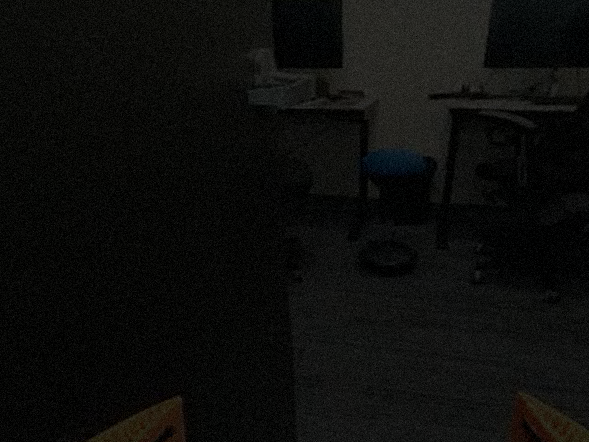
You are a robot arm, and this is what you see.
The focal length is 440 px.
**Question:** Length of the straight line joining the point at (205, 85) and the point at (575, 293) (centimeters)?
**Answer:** 213.0

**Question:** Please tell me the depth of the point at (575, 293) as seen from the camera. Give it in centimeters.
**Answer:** 196.5

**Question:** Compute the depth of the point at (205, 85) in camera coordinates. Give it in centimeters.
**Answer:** 46.5

